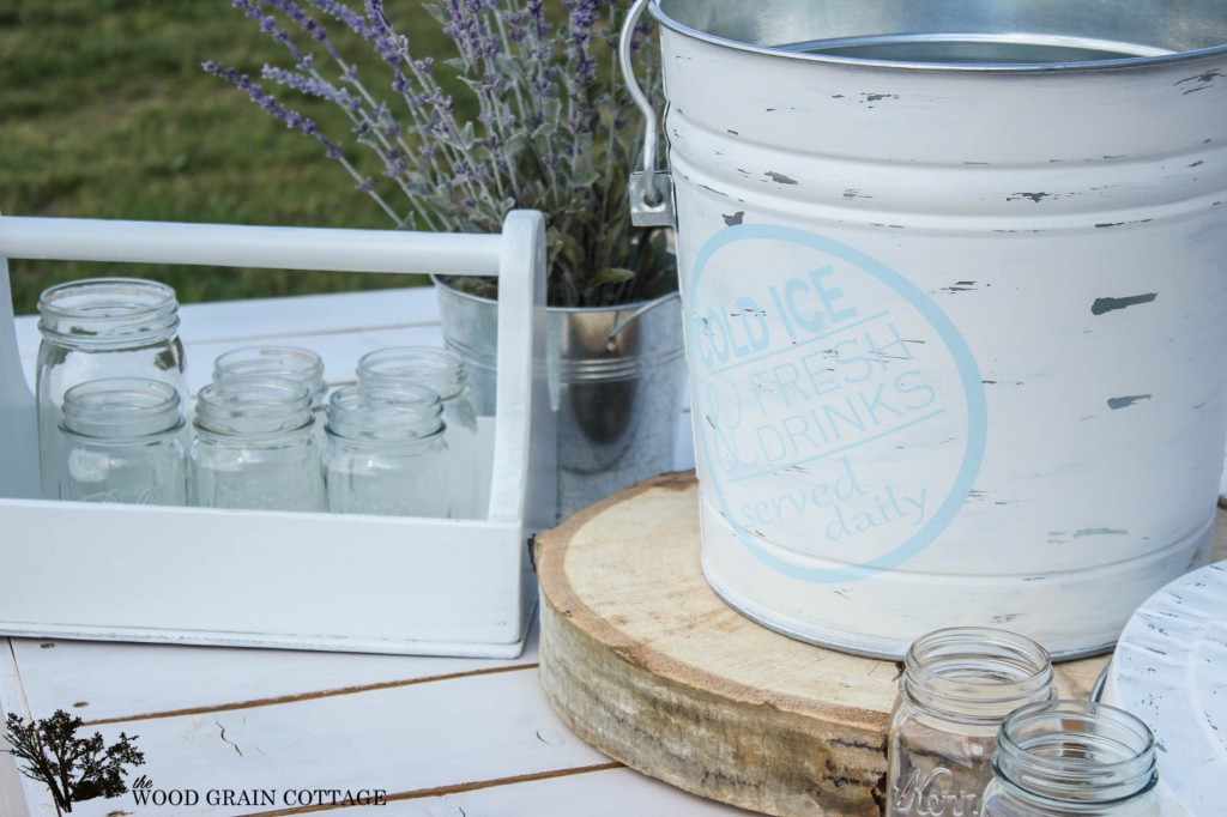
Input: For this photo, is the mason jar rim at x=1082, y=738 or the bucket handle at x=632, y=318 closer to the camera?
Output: The mason jar rim
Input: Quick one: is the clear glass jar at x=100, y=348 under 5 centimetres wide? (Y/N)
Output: N
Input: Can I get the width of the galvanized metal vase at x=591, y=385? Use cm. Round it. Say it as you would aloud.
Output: Sixteen centimetres
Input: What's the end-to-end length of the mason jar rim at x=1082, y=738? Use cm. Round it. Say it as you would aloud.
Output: Seven centimetres
